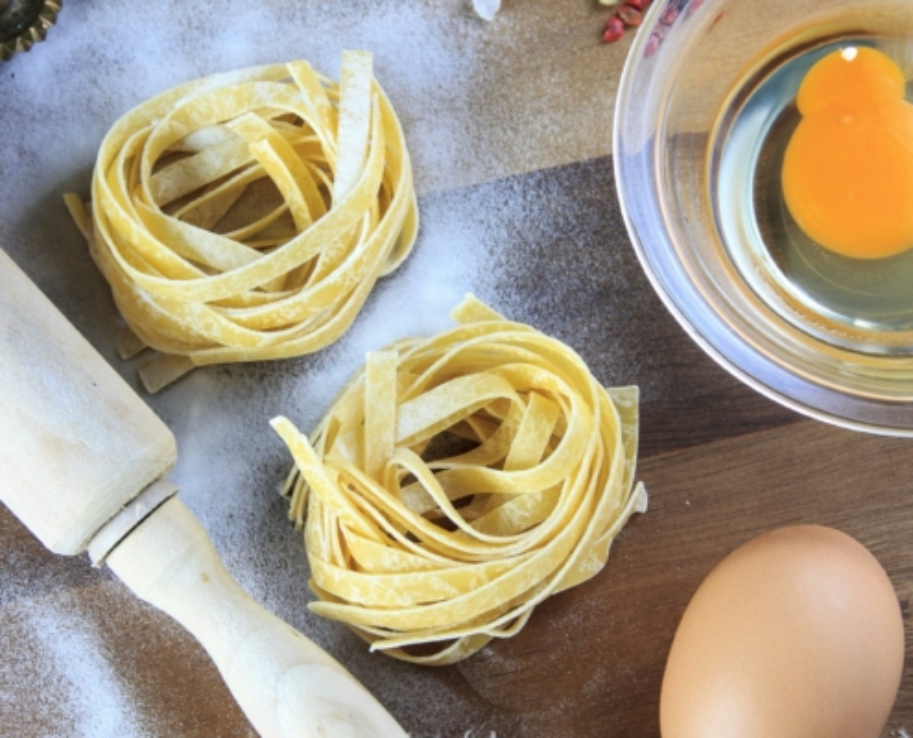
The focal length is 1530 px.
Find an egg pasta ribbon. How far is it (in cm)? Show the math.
Position in the image: (460, 488)
Edges: (312, 606), (596, 380)
Span in the image = √((596 − 312)² + (606 − 380)²) = 363 px
Actual span ≈ 6.8 cm
Depth = focal length × actual span / span in the image = 1530 × 6.8 / 363 = 28.7 cm
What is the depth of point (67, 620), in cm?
29.7
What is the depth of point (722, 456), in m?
0.300
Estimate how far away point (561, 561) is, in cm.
28.7
